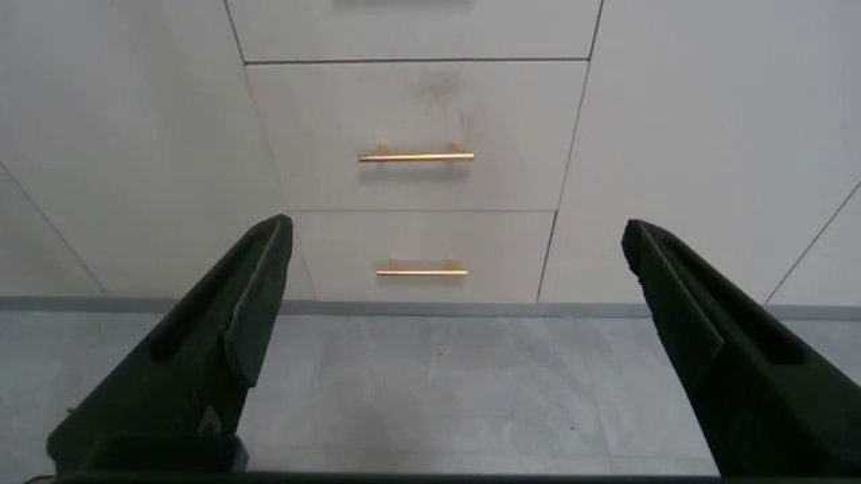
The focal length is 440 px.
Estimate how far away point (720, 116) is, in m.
0.561
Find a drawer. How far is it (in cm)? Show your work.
Pixel: (498, 108)
Opposite edges: (267, 135), (572, 135)
Size in pixels = 572 - 267 = 305 px
True size ~ 40.3 cm
Distance from the camera = focal length * true size / size in pixels = 440 * 40.3 / 305 = 58.1 cm
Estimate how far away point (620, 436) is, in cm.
72.7
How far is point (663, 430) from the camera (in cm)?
73.2
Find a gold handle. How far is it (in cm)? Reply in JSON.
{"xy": [455, 155], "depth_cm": 58.5}
